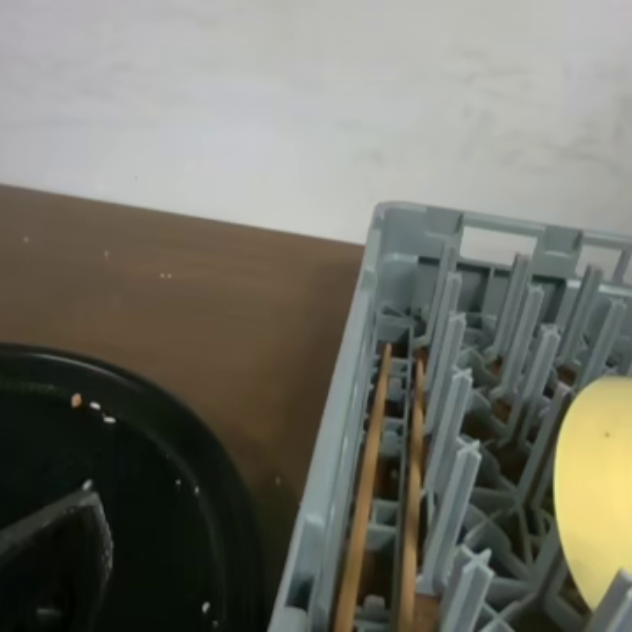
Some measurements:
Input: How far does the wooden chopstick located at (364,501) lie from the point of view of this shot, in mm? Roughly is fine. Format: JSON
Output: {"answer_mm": 294}
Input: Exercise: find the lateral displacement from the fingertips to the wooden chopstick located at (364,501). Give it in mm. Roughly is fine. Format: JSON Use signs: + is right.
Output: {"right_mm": -7}
